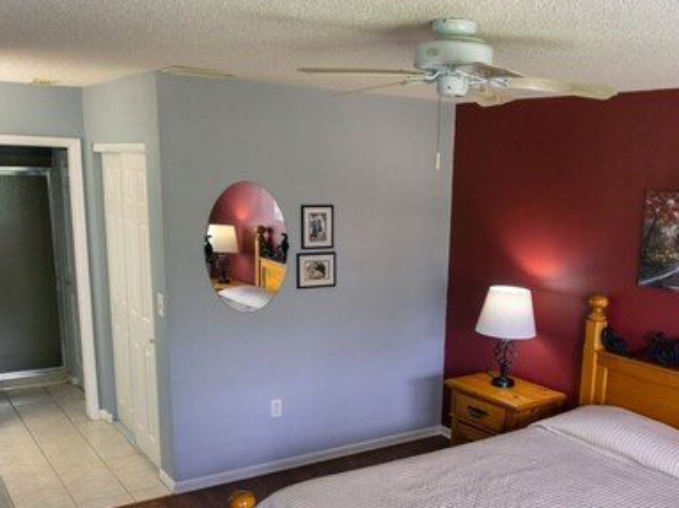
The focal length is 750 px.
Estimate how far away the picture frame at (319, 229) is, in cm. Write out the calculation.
Edge pixels: (317, 204), (317, 249)
Real size ≈ 27.0 cm
Apparent size = 249 - 204 = 45 px
Distance from the camera = focal length × real size / apparent size = 750 × 27.0 / 45 = 450.0 cm
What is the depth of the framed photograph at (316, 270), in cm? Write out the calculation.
Edge pixels: (296, 269), (336, 269)
Real size ≈ 24.3 cm
Apparent size = 336 - 296 = 40 px
Distance from the camera = focal length × real size / apparent size = 750 × 24.3 / 40 = 455.6 cm
